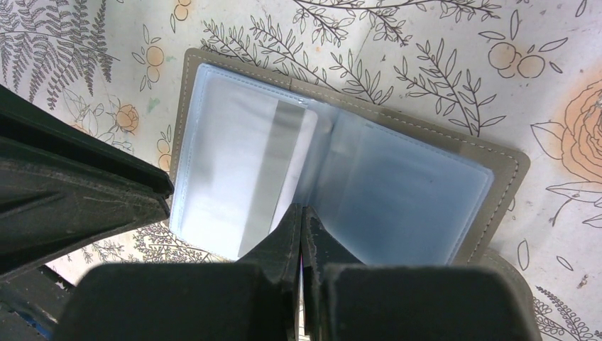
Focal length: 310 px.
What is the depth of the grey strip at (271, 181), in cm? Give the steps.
Real size ~ 1.2 cm
Edge pixels: (258, 178), (283, 184)
Size in pixels = sqrt((283 - 258)**2 + (184 - 178)**2) = 26 px
Distance = focal length * real size / size in pixels = 310 * 1.2 / 26 = 14.3 cm
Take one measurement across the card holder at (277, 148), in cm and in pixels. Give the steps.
Real size ~ 16.6 cm
Edge pixels: (175, 142), (488, 240)
Size in pixels = sqrt((488 - 175)**2 + (240 - 142)**2) = 328 px
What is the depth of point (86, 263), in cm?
23.4
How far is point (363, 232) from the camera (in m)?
0.133
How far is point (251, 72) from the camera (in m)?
0.152
